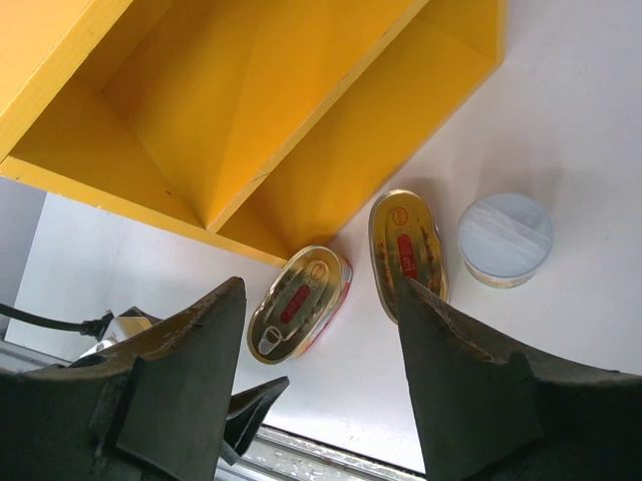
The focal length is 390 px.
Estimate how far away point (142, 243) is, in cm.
59.7
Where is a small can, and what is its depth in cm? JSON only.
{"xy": [306, 296], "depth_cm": 43.3}
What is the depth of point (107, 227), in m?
0.635
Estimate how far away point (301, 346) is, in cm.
42.3
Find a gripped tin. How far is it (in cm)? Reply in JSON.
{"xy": [406, 250], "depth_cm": 40.2}
